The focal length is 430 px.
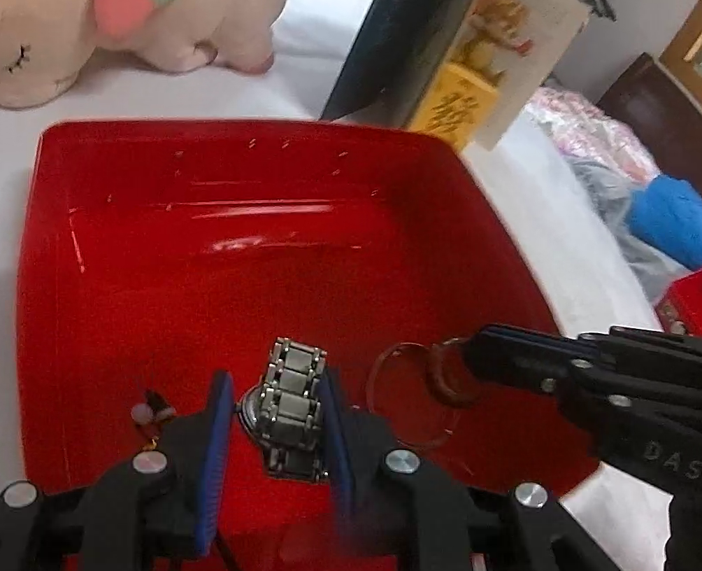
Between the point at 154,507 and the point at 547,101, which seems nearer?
the point at 154,507

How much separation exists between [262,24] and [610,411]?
1.163ft

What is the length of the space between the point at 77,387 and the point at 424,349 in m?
0.192

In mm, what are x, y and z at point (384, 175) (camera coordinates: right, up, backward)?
(24, 75, -290)

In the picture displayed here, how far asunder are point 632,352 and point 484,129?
1.141 feet

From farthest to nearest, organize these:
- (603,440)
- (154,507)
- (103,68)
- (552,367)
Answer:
(103,68), (552,367), (603,440), (154,507)

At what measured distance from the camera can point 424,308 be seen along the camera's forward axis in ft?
0.915

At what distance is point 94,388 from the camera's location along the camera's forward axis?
0.169m

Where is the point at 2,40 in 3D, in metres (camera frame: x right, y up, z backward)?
(-0.203, 0.152, -0.163)

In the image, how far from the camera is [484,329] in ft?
0.552

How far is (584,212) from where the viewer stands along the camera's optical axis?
47.7 centimetres

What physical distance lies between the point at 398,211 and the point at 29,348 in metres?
0.256

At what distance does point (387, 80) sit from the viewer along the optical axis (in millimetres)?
370

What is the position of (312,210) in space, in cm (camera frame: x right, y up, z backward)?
(-2.5, 5.0, -28.4)

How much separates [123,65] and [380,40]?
0.714ft

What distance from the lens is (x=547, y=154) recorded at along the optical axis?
0.521 m

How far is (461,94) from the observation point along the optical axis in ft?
1.147

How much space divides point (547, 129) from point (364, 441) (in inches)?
70.68

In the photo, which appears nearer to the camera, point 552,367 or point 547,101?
point 552,367

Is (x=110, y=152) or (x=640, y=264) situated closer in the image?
(x=110, y=152)

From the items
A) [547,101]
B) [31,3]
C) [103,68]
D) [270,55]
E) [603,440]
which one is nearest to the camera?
[603,440]

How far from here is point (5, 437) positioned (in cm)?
13.6

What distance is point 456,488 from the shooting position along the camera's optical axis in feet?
0.241
